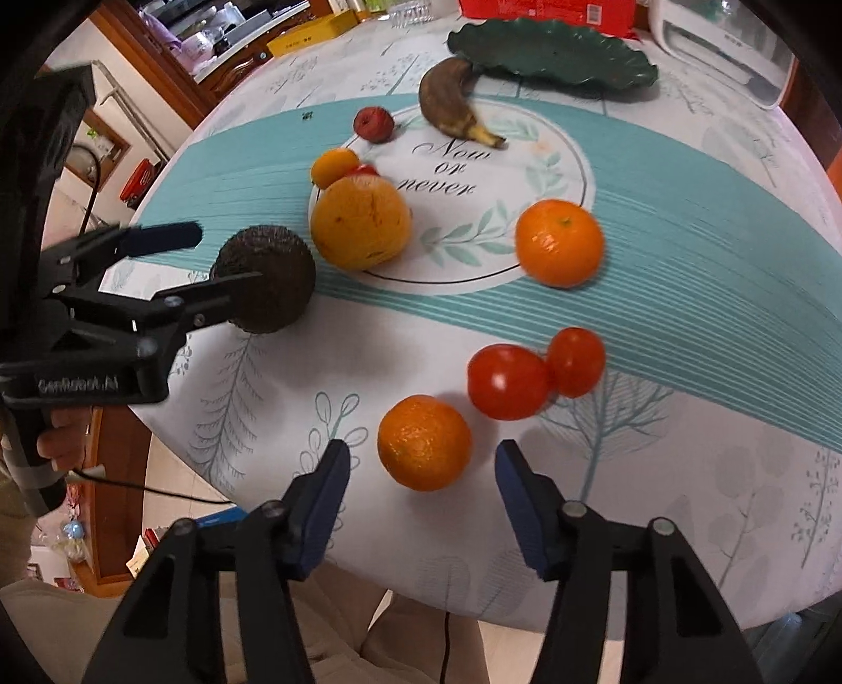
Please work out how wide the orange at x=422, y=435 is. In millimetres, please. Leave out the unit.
39
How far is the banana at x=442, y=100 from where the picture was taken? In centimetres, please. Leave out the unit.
17.7
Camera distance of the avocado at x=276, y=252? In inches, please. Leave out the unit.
5.6
